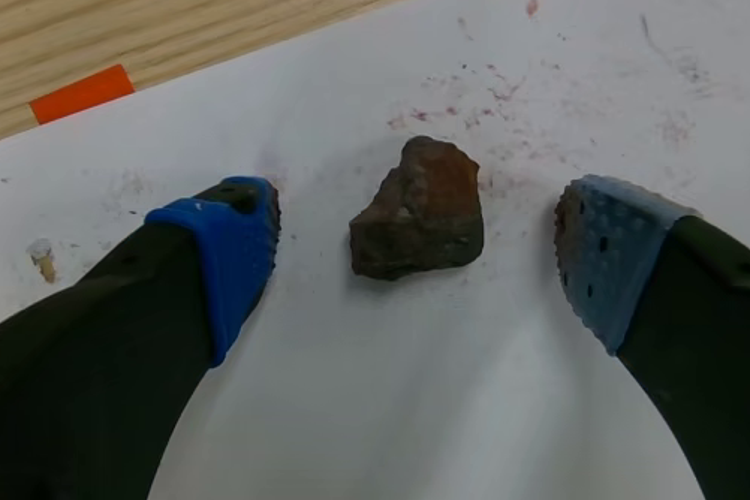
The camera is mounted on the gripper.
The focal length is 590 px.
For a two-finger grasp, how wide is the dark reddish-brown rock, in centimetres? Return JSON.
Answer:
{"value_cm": 2.2}
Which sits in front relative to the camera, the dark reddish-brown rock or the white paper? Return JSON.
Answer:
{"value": "dark reddish-brown rock"}
